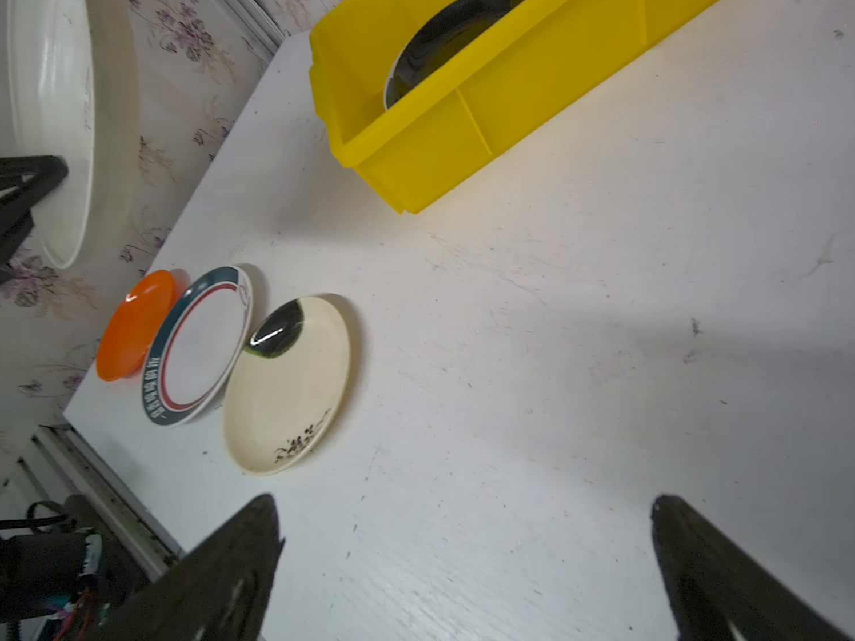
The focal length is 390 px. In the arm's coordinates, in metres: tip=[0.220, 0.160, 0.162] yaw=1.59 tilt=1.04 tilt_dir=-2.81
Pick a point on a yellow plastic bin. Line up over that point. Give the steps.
Yellow plastic bin: at (530, 93)
Spot straight below the gripper: (584, 515)
Offset right in the picture ≈ 0.009 m (measured parallel to the ground, though from here the point appears left of the landing spot)
Offset up in the picture ≈ 0.287 m
Picture right, in the arm's axes = (cos(yaw), sin(yaw)) = (cos(1.59), sin(1.59)) = (-0.019, 1.000)
Picture up, in the arm's axes = (-sin(yaw), cos(yaw)) = (-1.000, -0.019)
Move = offset right * picture right + offset up * picture up = 0.009 * (-0.019, 1.000) + 0.287 * (-1.000, -0.019) = (-0.287, 0.004) m
Goal = tip + move = (0.220, 0.160) + (-0.287, 0.004) = (-0.067, 0.164) m
Length of the move = sqrt((-0.287)^2 + 0.004^2) = 0.287 m
Already lined up (within 0.02 m)? 0.287 >= 0.02, so no
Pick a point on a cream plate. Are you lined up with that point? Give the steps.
Cream plate: at (286, 383)
Spot straight below the gripper: (584, 515)
Offset right in the picture ≈ -0.263 m
Offset up in the picture ≈ 0.105 m
Picture right, in the arm's axes = (cos(yaw), sin(yaw)) = (cos(1.59), sin(1.59)) = (-0.019, 1.000)
Picture up, in the arm's axes = (-sin(yaw), cos(yaw)) = (-1.000, -0.019)
Move = offset right * picture right + offset up * picture up = -0.263 * (-0.019, 1.000) + 0.105 * (-1.000, -0.019) = (-0.100, -0.265) m
Goal = tip + move = (0.220, 0.160) + (-0.100, -0.265) = (0.120, -0.105) m
Length of the move = sqrt((-0.100)^2 + (-0.265)^2) = 0.283 m
Lined up (within 0.02 m)? 0.283 >= 0.02, so no
